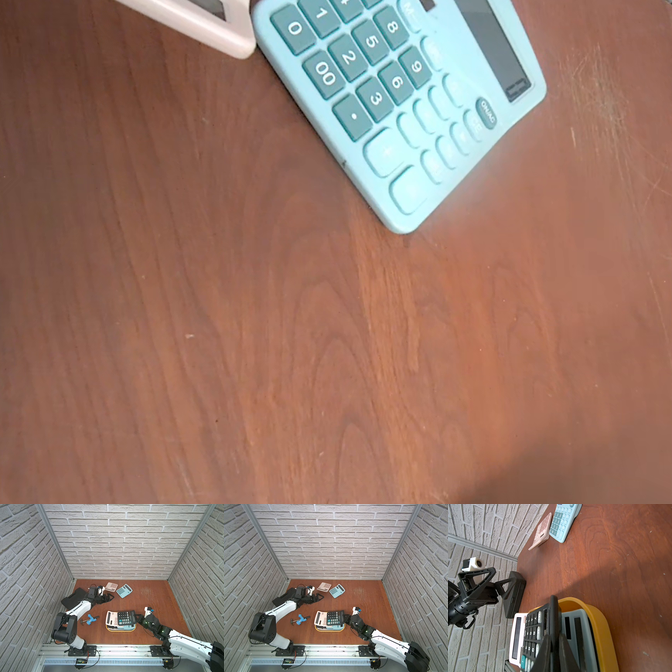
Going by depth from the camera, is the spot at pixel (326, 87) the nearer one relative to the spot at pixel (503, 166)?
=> Yes
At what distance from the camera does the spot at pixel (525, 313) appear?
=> 32.4 centimeters
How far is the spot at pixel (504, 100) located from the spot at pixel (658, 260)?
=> 27.3 centimeters
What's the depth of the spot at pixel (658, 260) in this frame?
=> 45.2 centimeters
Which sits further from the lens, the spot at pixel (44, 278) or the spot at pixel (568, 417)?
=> The spot at pixel (568, 417)
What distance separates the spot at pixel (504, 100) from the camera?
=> 30.5 centimeters
